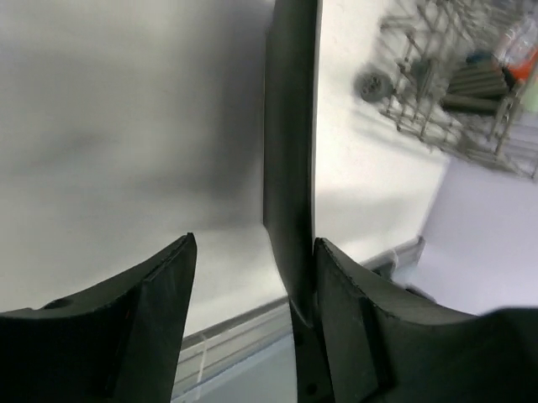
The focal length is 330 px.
[request] How far is the small wheel located at 374,87 laterally from where the fingertips are in cm? Answer in JSON. Positive means right.
[reply] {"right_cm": 12.0}
[request] Along the tool's pointing axis, how far past the tip is the small wheel located at 374,87 in cm? Answer in JSON.
[reply] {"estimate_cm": 24.7}
